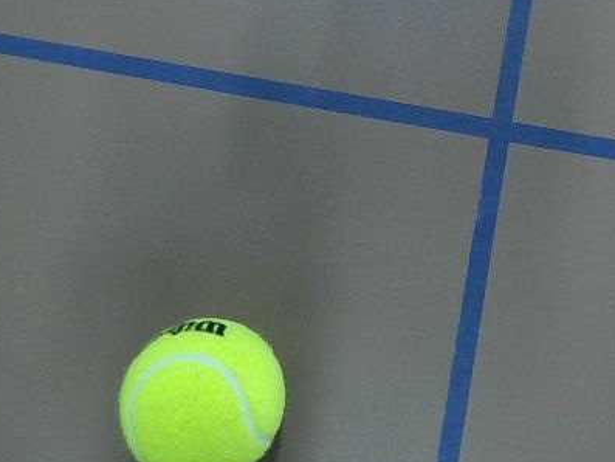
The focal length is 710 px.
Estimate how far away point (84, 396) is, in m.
0.344
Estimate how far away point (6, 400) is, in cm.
34.4
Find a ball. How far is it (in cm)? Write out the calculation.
Pixel: (202, 400)
Edges: (120, 402), (284, 402)
Size in the image = 284 - 120 = 164 px
Real size ~ 6.7 cm
Depth = focal length * real size / size in the image = 710 * 6.7 / 164 = 29.0 cm
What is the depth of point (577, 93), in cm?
35.6
